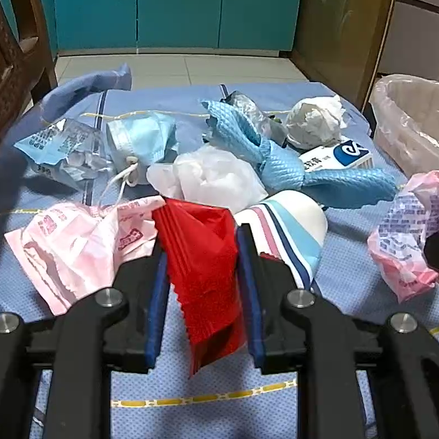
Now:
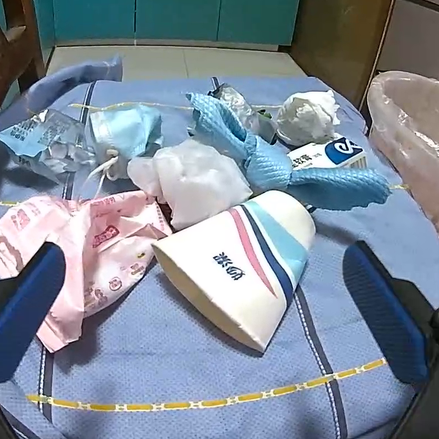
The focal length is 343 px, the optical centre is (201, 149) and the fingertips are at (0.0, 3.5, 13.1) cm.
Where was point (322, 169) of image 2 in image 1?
[332, 170]
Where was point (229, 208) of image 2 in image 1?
[248, 208]
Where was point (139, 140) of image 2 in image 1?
[157, 146]
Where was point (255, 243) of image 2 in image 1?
[278, 240]
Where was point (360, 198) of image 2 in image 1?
[370, 196]
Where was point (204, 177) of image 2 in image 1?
[222, 180]
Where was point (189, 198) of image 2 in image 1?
[209, 200]
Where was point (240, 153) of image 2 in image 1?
[255, 157]
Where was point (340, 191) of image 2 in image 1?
[351, 190]
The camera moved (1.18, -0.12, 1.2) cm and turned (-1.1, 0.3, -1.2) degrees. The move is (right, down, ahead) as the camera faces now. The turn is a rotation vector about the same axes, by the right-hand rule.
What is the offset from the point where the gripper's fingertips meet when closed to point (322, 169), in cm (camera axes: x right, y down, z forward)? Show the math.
Match in image 1: (332, 170)
Lens distortion: small
With the camera's turn undone = (332, 170) rotated by (1.1, -0.3, 1.2) degrees = (329, 166)
Disparity in x = 329 - 322 = 7 px, too small to triangulate
Depth ~ 23.1 cm
Right of the camera ~ 8.5 cm
Down from the camera ~ 1.4 cm
Offset = (right, down, depth) - fingertips = (8.5, 1.4, 23.1) - (0.0, 3.5, 13.1) = (8.5, -2.1, 10.0) cm
Between the fingers? no
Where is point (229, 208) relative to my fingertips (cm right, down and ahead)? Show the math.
Match in image 1: (248, 208)
Lens distortion: small
With the camera's turn undone = (248, 208) rotated by (1.1, -0.3, 1.2) degrees = (245, 202)
Disparity in x = 245 - 229 = 16 px
Pixels from centre = 245 - 201 = 44 px
Depth = (focal length * move right - pixels from centre * move ahead) / disparity = (343 * 1.18 - 44 * 1.2) / 16 = (404.74 - 52.8) / 16 = 351.94 / 16 = 22.0 cm
Right of the camera = (x - centre x) * depth / focal length = (229 - 201) * 22.0 / 343 = 1.8 cm
Down from the camera = (y - centre y) * depth / focal length = (208 - 149) * 22.0 / 343 = 3.8 cm
Offset = (right, down, depth) - fingertips = (1.8, 3.8, 22.0) - (0.0, 3.5, 13.1) = (1.8, 0.3, 8.9) cm
Between the fingers? no
